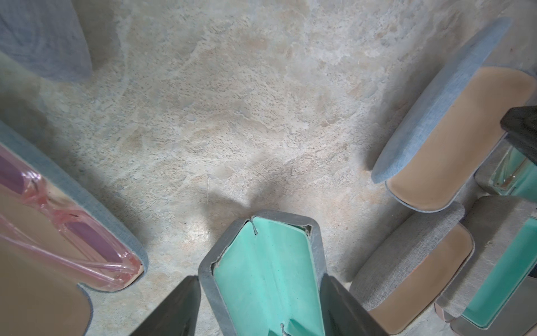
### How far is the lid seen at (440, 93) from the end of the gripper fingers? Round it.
Something like 0.20 meters.

